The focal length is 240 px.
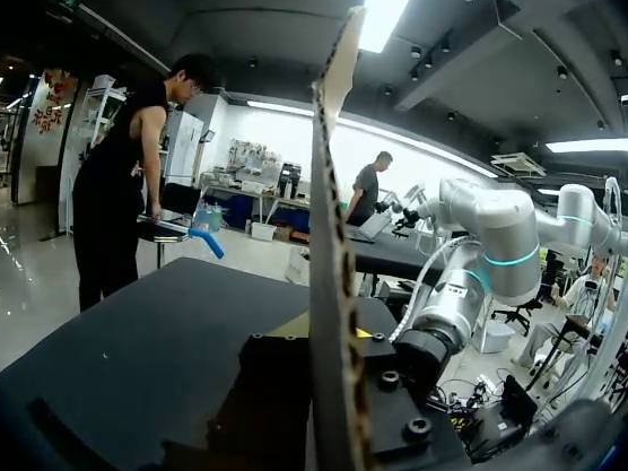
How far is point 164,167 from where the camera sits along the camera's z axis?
3280 millimetres

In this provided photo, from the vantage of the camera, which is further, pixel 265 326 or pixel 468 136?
pixel 468 136

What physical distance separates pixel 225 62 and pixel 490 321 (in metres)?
6.20

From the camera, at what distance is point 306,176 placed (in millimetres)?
4741

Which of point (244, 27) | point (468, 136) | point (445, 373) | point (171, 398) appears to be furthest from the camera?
point (468, 136)

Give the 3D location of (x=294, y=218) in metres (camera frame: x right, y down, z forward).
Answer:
(-0.373, -0.320, 4.486)

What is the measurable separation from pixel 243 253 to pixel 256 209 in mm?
1493

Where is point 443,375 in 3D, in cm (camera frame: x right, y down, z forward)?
(95.2, 105.8, 136.2)

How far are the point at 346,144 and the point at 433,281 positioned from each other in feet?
12.86

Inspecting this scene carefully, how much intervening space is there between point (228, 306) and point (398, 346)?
1.273ft

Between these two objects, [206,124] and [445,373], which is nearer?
[445,373]

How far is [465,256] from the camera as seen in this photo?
1.236 ft

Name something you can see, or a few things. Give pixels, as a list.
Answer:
- cardboard (334, 186)

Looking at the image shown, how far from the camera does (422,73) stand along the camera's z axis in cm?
264.4

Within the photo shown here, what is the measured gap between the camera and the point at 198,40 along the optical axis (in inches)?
105.30

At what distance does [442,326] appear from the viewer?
287mm

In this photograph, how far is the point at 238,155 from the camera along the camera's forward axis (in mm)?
4714

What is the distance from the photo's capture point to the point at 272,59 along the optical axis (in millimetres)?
3602
